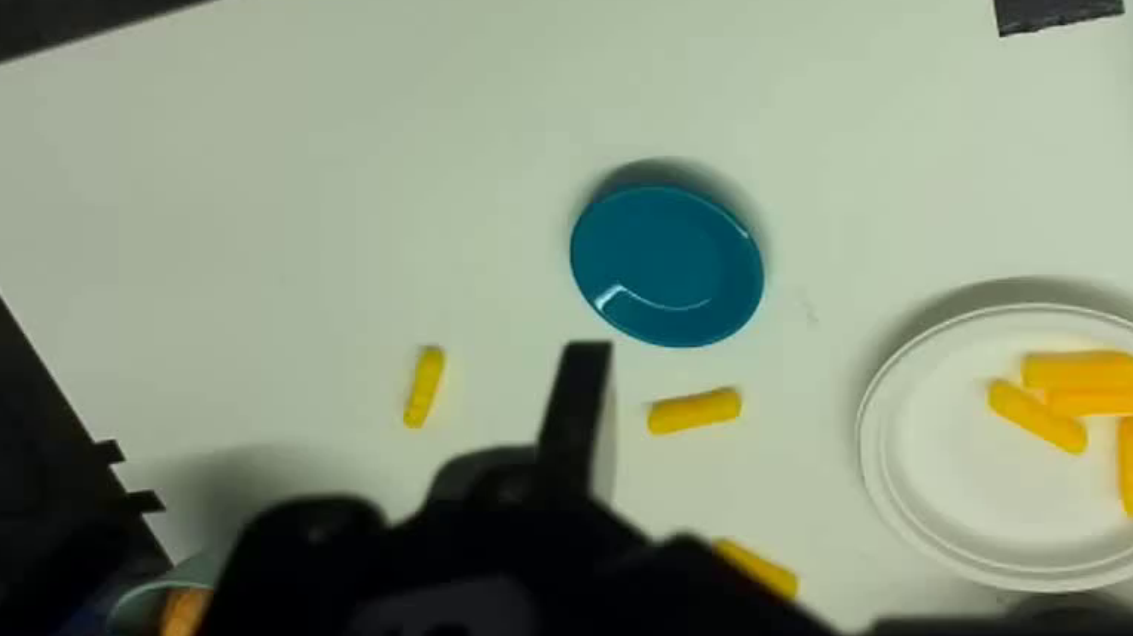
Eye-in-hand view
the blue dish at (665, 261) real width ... 10.0 centimetres.
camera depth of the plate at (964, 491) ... 58.1 centimetres.
